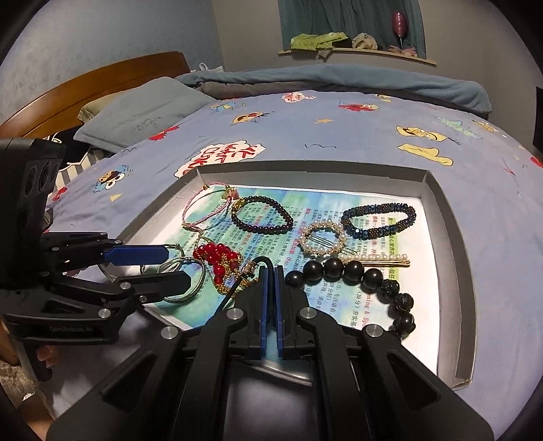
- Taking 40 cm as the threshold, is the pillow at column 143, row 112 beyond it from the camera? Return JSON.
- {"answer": true}
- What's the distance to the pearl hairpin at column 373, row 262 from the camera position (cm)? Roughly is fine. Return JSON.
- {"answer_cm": 14}
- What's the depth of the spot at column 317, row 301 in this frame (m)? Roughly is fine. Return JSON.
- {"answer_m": 0.13}
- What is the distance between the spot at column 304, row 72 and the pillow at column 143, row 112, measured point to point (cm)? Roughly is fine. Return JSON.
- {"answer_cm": 79}
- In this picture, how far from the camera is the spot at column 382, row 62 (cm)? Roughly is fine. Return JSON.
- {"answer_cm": 135}
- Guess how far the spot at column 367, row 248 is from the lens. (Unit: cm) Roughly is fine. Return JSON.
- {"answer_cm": 15}
